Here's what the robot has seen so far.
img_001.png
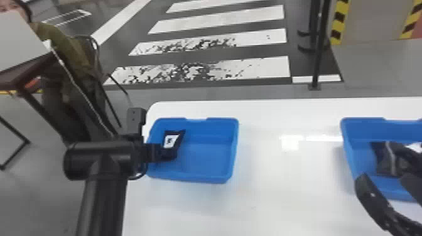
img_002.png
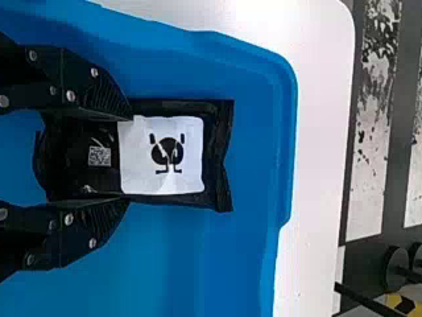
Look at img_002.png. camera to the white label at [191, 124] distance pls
~8.4 in
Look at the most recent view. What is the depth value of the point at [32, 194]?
~7.4 in
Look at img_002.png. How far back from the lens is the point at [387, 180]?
~73.5 in
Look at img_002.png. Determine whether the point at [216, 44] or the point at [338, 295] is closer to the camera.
the point at [216, 44]
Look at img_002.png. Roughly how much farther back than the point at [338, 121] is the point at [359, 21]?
~48.4 in
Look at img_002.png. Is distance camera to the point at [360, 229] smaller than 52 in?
no
